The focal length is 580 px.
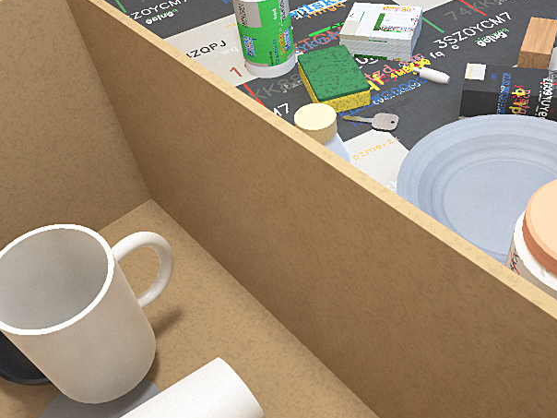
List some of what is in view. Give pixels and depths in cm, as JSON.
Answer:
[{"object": "mug", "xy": [62, 289], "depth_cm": 40.0}, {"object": "block", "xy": [538, 43], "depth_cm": 58.3}, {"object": "key", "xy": [377, 122], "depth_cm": 59.8}, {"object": "plug", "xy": [432, 75], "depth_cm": 63.0}]

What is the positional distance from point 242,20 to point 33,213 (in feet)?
0.999

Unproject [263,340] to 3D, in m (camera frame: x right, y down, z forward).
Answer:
(-0.011, 0.101, 0.440)

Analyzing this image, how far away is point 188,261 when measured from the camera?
0.504 meters

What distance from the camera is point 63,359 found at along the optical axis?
338 mm

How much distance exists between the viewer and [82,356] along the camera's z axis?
0.342m

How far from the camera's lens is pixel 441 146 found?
1.772ft

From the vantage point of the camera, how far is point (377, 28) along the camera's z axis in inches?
26.40

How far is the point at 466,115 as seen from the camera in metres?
0.582

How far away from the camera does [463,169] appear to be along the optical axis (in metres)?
0.534

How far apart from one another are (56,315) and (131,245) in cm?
9.4

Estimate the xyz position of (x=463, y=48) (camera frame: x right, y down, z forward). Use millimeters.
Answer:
(218, -189, 674)

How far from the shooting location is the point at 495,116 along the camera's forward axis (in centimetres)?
54.8
